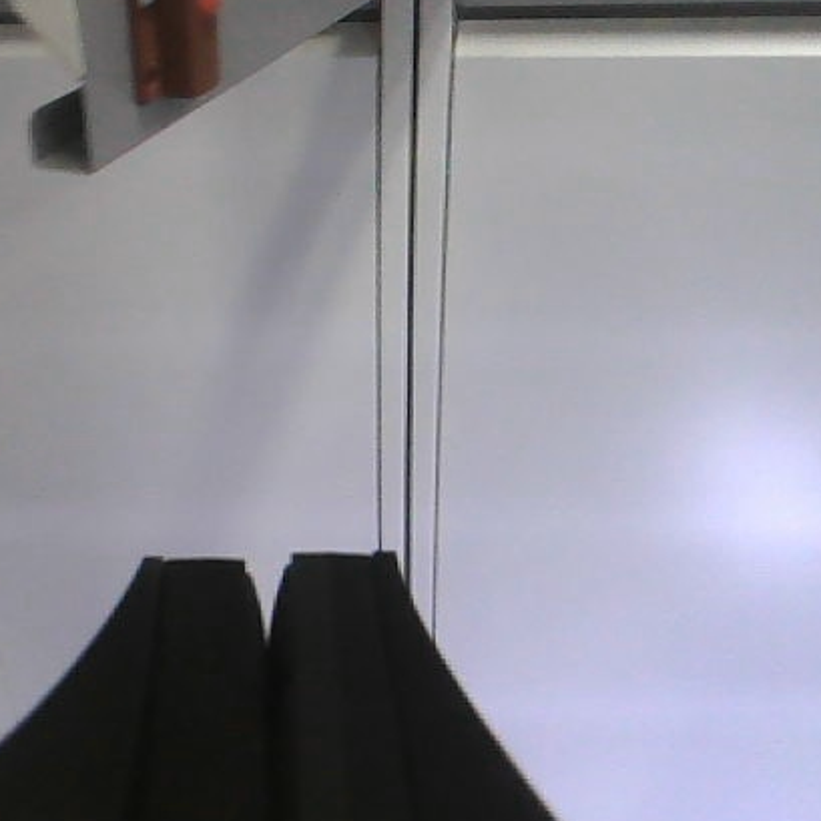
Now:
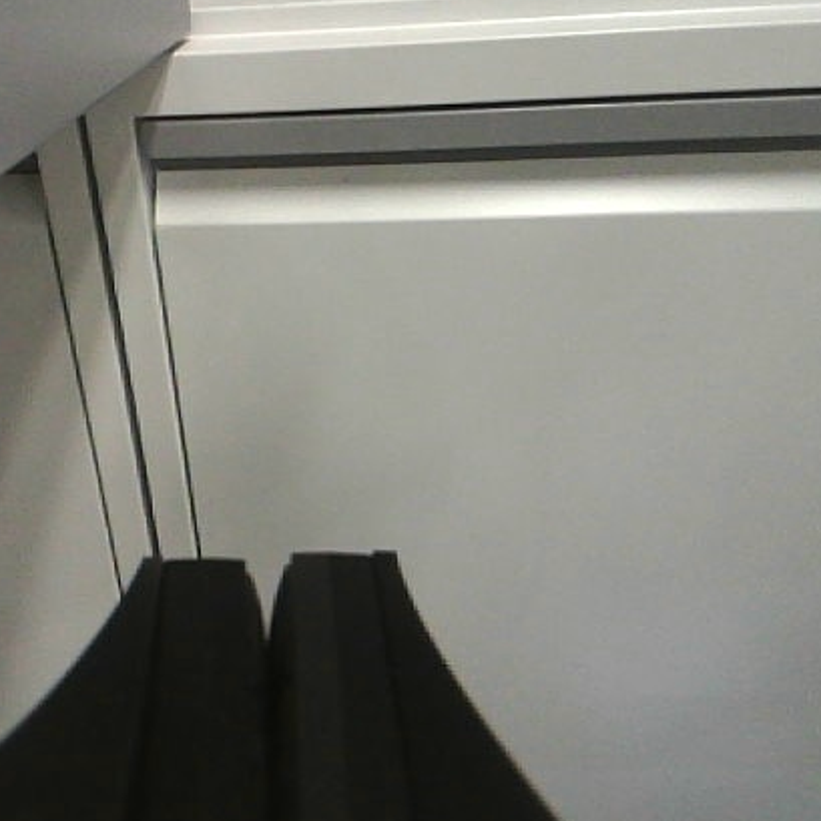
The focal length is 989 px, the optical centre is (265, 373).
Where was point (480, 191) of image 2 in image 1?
[693, 39]
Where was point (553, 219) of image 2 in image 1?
[741, 59]
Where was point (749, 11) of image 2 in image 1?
out of view
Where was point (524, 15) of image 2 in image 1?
out of view
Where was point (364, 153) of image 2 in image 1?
[617, 10]
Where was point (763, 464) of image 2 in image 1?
out of view
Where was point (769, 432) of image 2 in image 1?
out of view
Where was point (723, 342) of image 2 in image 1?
out of view
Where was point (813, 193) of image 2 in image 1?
out of view
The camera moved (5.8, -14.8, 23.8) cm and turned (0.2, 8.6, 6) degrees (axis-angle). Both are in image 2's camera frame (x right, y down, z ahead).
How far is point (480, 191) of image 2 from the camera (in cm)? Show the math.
Match in image 1: (693, 39)
Lens distortion: small
Without the rotation = (693, 39) rotated by (-0.2, -8.6, -6) degrees = (492, 26)
Shift in y = 26 − 191 = -165 px
Pixels from centre = 26 − 373 = -347 px
Depth = (focal length × move down − pixels from centre × move ahead) ÷ shift = (989 × (-14.8) − (-347) × 23.8) ÷ (-165) = (-14637.2 − (-8258.6)) ÷ (-165) = -6378.6 ÷ (-165) = 38.7 cm
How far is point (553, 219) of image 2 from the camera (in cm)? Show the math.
Match in image 1: (741, 59)
Lens distortion: small
Without the rotation = (741, 59) rotated by (-0.2, -8.6, -6) degrees = (537, 42)
Shift in y = 42 − 219 = -177 px
Pixels from centre = 42 − 373 = -331 px
Depth = (focal length × move down − pixels from centre × move ahead) ÷ shift = (989 × (-14.8) − (-331) × 23.8) ÷ (-177) = (-14637.2 − (-7877.8)) ÷ (-177) = -6759.4 ÷ (-177) = 38.2 cm
